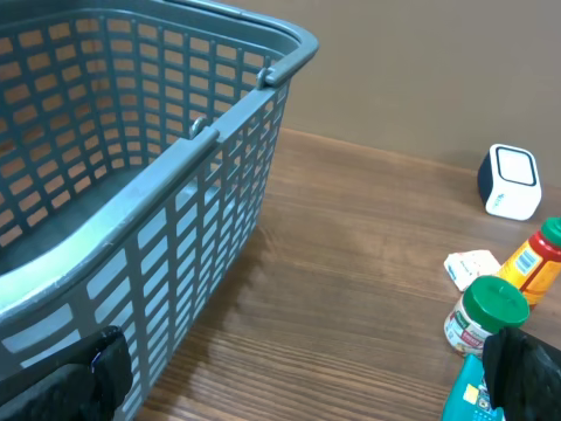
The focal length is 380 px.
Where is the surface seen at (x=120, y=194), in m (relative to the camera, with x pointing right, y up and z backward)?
(-0.069, 0.007, -0.172)

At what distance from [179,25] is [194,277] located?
302 millimetres

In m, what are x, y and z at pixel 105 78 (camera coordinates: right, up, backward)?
(-0.224, 0.169, -0.507)

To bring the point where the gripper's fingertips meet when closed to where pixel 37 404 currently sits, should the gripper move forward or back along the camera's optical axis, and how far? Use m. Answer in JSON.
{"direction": "back", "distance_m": 0.025}

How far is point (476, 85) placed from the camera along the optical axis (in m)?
0.679

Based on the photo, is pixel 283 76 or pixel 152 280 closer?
pixel 152 280

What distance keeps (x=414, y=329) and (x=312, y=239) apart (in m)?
0.190

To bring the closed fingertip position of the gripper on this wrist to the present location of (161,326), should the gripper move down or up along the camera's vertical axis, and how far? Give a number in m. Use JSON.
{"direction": "down", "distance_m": 0.057}

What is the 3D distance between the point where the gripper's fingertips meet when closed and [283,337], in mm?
360

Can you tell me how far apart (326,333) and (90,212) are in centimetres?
34.0

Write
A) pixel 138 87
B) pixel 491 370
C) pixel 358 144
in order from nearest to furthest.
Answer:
pixel 491 370 < pixel 138 87 < pixel 358 144

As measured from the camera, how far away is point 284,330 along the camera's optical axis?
1.456 ft

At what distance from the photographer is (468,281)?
50.4 cm

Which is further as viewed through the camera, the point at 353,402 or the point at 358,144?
the point at 358,144

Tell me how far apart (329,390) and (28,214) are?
390 millimetres

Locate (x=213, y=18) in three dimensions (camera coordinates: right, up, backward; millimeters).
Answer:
(-75, 216, -434)

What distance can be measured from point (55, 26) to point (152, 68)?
11.0cm

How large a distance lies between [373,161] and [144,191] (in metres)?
0.635

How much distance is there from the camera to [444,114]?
72.5 centimetres

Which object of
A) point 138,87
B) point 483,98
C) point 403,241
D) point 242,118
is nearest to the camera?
point 242,118

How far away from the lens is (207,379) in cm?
39.3

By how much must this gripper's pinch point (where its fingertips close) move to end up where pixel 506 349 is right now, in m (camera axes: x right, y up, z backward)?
(0.047, 0.001, 0.009)

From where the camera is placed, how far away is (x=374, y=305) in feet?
1.585

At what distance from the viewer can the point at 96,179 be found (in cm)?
55.0

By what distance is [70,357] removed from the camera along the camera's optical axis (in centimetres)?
7.9

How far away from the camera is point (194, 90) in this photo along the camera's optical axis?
0.485 meters

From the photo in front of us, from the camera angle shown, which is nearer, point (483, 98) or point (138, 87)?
point (138, 87)
